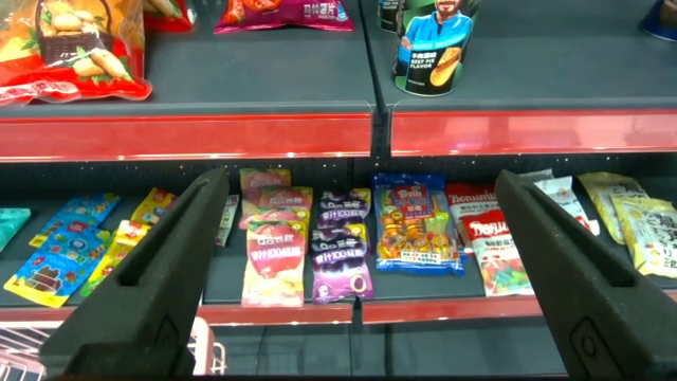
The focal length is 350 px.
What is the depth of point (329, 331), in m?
0.942
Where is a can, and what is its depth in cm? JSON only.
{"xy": [438, 20], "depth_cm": 28.4}
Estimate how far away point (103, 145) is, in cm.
32.8
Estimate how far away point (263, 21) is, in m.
0.425
